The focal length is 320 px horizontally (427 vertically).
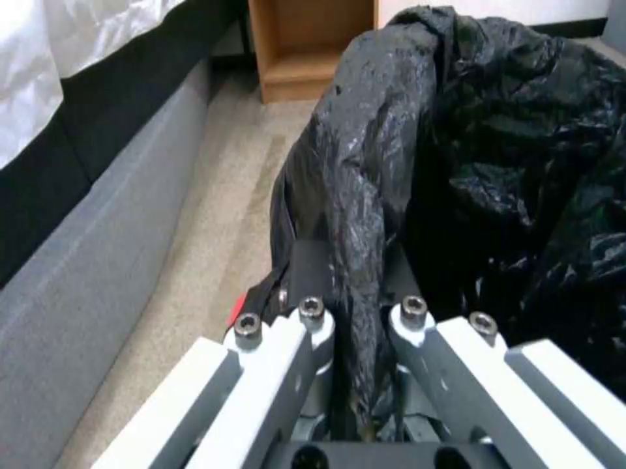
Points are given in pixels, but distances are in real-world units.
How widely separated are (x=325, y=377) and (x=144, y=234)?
1.940ft

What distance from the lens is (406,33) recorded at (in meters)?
0.130

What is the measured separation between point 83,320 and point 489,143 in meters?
0.525

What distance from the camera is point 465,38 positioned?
0.147 m

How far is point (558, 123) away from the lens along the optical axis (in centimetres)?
16.9

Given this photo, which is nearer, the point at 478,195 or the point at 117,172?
the point at 478,195

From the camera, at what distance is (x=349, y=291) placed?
94mm

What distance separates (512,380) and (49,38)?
490mm

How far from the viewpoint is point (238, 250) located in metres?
0.661

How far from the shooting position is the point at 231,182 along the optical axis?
826 mm

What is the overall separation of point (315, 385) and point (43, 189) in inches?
19.24

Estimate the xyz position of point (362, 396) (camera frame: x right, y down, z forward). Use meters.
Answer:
(0.013, 0.033, 0.087)

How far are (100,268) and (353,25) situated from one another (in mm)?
1126

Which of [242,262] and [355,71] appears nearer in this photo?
[355,71]

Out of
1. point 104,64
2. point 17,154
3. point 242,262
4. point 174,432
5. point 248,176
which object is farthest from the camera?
point 248,176

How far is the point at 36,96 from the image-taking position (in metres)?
0.348

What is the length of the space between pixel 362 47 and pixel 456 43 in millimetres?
51

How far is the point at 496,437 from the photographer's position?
63mm

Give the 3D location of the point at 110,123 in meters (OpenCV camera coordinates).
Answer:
(-0.345, -0.140, 0.538)

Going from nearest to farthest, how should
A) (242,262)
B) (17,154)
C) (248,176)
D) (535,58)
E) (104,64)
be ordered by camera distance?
(535,58) → (17,154) → (104,64) → (242,262) → (248,176)

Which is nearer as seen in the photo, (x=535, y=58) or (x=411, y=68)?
(x=411, y=68)

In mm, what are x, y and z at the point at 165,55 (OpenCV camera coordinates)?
(-324, -292, 695)

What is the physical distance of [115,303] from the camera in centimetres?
51.3
